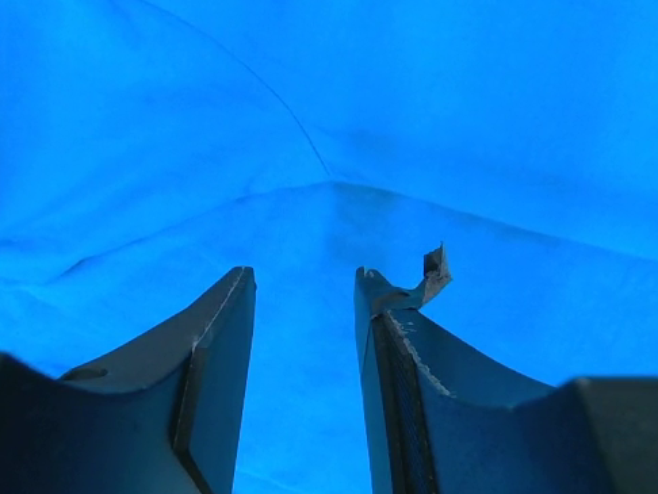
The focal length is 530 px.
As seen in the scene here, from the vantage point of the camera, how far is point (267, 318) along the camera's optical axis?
0.25 m

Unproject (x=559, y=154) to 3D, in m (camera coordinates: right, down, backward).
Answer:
(0.090, -0.036, -0.208)

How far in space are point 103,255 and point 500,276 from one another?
0.606ft

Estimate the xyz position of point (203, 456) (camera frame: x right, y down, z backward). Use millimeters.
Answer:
(-20, 34, -86)

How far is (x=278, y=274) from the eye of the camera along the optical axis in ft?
0.80

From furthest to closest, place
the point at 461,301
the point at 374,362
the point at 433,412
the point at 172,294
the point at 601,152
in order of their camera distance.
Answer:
1. the point at 172,294
2. the point at 461,301
3. the point at 601,152
4. the point at 374,362
5. the point at 433,412

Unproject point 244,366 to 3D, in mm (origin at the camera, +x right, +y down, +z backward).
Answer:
(-20, 29, -128)

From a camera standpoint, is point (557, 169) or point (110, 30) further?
point (110, 30)

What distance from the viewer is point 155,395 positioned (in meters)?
0.06

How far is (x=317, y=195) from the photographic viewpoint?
0.23 m

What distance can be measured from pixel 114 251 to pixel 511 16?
20.9cm

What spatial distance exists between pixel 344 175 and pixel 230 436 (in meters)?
0.14

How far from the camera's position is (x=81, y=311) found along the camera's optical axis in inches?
10.69

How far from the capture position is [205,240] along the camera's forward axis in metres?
0.25

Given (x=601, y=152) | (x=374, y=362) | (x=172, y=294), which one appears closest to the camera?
(x=374, y=362)

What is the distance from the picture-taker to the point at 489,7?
207 millimetres

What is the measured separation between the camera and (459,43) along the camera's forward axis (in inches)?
8.33

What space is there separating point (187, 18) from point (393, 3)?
0.09 m

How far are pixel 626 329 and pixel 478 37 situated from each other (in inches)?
5.10

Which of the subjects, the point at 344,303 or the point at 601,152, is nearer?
the point at 601,152

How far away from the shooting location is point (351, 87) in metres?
0.22

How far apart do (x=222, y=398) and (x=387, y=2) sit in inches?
7.05
